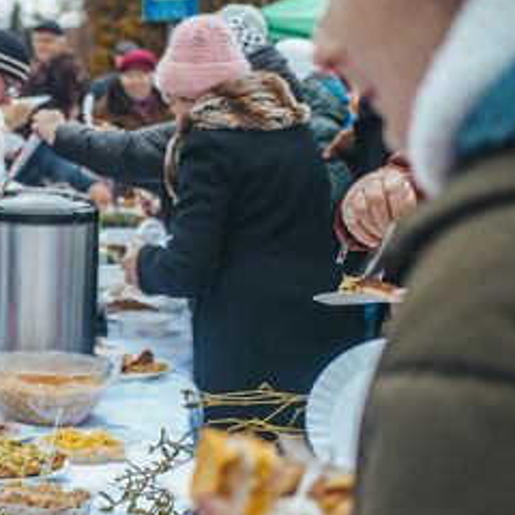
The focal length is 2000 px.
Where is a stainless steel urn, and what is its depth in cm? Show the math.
Location: (37, 273)
Edge pixels: (33, 348), (41, 192)
Size in the image = √((41 − 33)² + (348 − 192)²) = 156 px
Real size ≈ 31.5 cm
Distance from the camera = focal length × real size ÷ size in the image = 2000 × 31.5 ÷ 156 = 403.8 cm
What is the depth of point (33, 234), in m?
3.97
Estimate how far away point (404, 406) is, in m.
1.56
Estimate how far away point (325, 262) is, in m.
4.36
